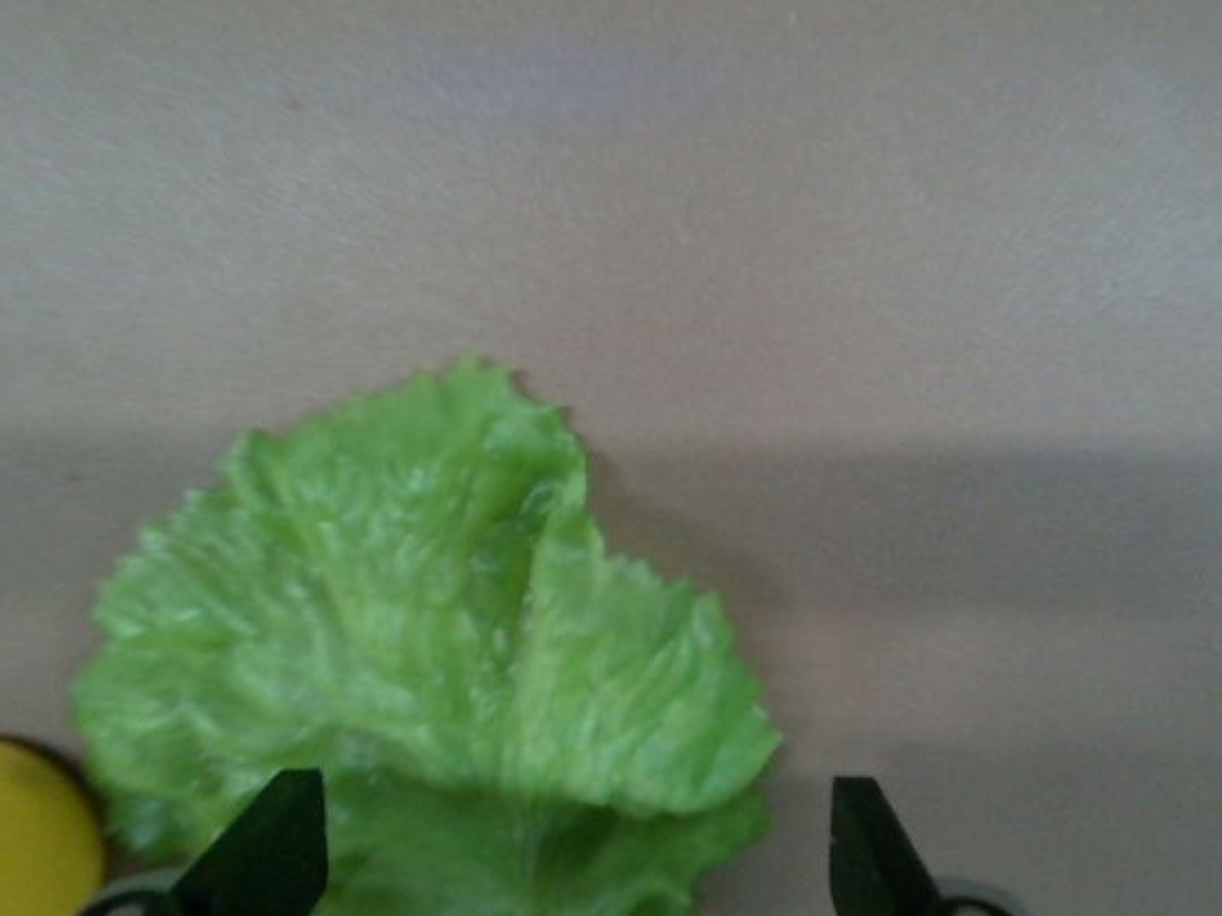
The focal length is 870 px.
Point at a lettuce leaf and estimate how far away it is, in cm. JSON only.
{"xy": [396, 611], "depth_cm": 14.8}
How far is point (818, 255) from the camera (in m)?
0.154
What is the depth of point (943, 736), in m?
0.167
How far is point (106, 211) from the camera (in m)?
0.151
